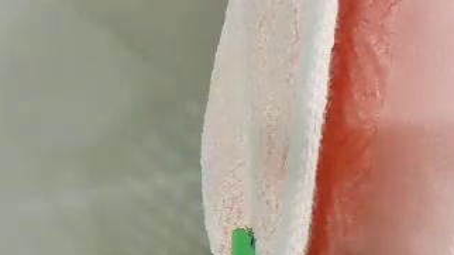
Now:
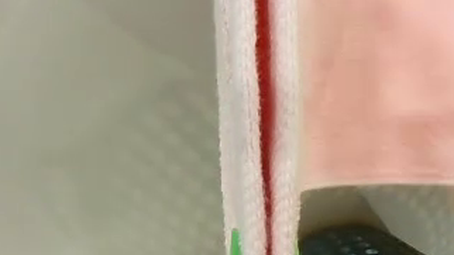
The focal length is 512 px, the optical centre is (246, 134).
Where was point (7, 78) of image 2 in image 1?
[20, 66]
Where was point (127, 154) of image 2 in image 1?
[143, 154]
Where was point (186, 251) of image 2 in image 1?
out of view
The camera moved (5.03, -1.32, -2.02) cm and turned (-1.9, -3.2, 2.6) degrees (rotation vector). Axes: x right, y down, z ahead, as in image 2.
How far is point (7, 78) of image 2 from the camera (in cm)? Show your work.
Match in image 1: (20, 66)
Lens distortion: too large to triangulate
Depth by eye ~ 47.9 cm
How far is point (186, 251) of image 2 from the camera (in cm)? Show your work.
Match in image 1: out of view, so can't triangulate
Depth by eye ~ 55.0 cm
